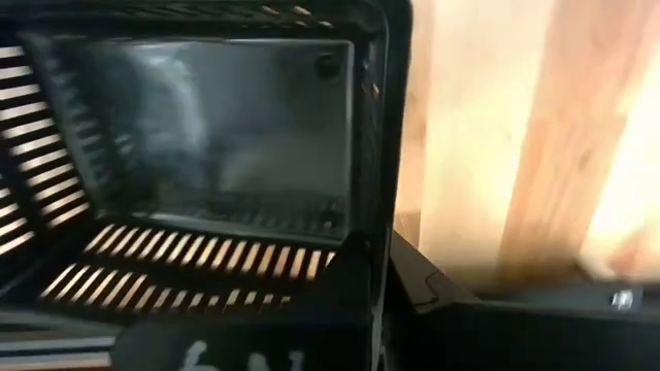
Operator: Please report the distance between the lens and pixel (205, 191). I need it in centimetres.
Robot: 15.9
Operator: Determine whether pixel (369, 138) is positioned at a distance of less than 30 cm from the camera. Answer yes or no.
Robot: yes
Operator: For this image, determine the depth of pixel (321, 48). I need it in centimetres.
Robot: 12.8
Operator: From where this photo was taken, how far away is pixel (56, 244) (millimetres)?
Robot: 156
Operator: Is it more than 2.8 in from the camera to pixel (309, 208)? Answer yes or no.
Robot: yes
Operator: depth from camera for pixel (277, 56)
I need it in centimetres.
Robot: 12.9
